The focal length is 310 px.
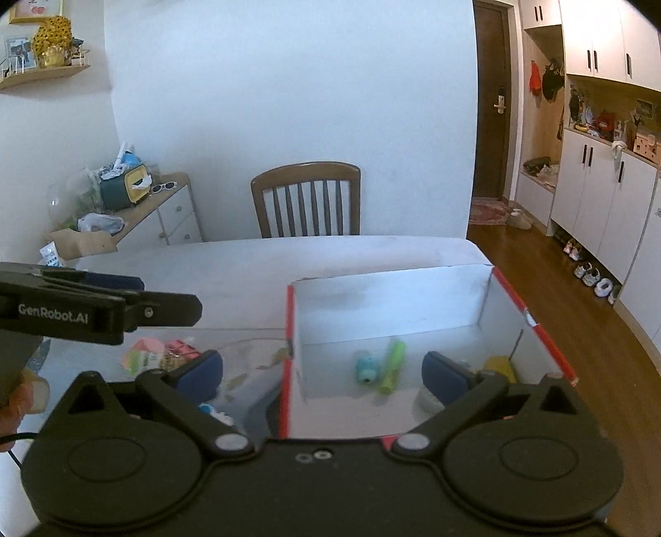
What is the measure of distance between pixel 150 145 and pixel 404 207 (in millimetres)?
1201

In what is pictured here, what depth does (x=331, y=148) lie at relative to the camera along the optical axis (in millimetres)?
1173

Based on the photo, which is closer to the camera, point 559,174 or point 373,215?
point 373,215

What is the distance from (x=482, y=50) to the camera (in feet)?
6.27

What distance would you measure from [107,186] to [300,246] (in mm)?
852

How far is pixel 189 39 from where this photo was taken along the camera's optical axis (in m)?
0.87

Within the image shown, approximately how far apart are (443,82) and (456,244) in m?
0.82

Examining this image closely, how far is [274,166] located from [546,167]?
2454 mm

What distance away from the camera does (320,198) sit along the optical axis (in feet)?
4.26

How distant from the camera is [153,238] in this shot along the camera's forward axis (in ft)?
3.21

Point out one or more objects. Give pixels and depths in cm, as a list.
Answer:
- clutter [161,355]: 35.8 cm
- green tube [393,359]: 37.9 cm

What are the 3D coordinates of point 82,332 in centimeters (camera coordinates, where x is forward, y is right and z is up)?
(10.2, -10.5, -2.1)

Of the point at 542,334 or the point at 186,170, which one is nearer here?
the point at 542,334

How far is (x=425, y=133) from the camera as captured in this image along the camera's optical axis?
1.11 metres

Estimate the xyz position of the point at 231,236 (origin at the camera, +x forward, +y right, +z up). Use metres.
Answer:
(1.420, -0.442, 0.226)

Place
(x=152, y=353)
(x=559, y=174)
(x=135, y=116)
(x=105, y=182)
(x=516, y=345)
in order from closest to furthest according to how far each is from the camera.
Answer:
1. (x=516, y=345)
2. (x=152, y=353)
3. (x=105, y=182)
4. (x=135, y=116)
5. (x=559, y=174)

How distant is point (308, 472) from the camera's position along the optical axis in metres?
0.05

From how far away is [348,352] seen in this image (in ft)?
1.35
